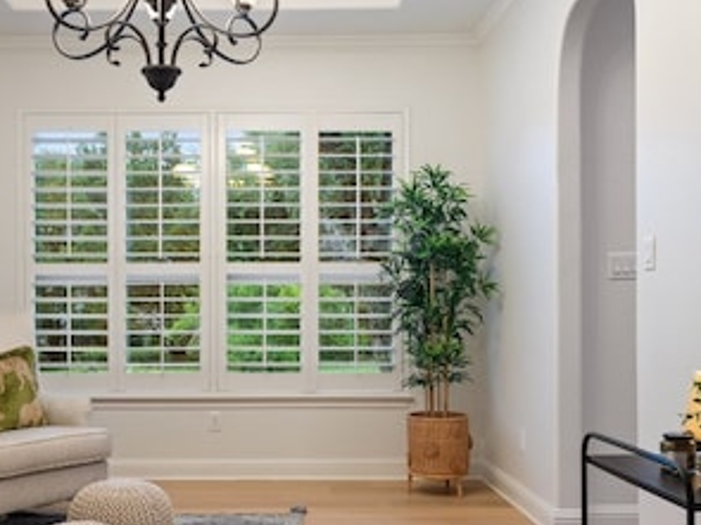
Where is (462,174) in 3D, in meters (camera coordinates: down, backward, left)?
(-0.55, -5.77, -0.70)

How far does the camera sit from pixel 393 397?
5676mm

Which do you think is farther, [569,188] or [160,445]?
[160,445]

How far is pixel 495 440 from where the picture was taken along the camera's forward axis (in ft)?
17.8

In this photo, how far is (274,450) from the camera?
565cm

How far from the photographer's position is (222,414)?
564cm

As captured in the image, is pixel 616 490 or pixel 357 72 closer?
pixel 616 490

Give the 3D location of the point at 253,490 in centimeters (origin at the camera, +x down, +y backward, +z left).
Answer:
(135, -526, 58)

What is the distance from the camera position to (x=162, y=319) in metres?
5.68

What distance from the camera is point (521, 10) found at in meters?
4.89

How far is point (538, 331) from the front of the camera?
14.9 ft

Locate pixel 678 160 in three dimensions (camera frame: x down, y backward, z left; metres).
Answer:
(-0.33, -3.06, -1.08)

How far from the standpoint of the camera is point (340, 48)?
579 cm

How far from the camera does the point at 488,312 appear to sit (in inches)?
217

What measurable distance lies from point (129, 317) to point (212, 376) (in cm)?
65

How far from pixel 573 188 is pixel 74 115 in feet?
10.5

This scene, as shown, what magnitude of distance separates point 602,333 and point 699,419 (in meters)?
2.01

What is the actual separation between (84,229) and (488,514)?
302 cm

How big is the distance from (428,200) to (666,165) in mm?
2204

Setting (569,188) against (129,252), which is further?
(129,252)

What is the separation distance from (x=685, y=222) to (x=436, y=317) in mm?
2305
